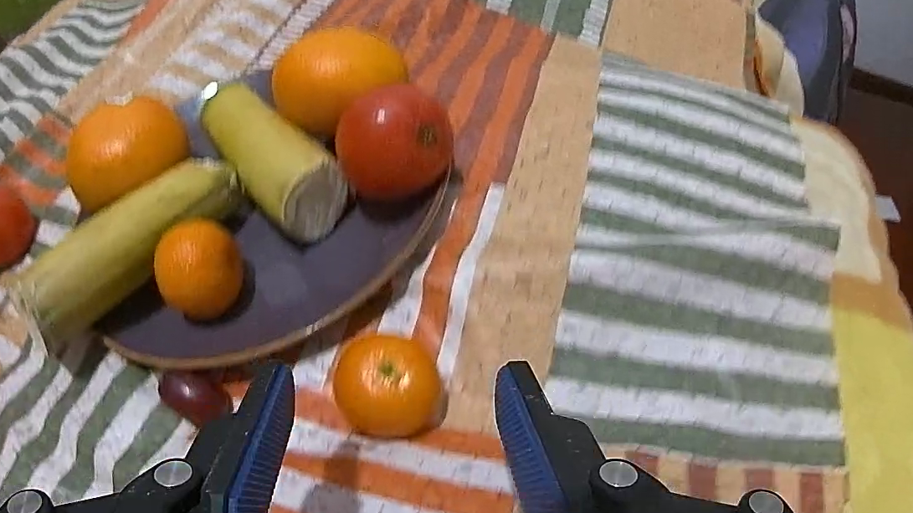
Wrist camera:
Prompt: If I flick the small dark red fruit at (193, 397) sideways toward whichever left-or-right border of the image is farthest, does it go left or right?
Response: right

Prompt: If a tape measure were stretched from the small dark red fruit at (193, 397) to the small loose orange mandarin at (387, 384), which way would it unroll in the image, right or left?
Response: right

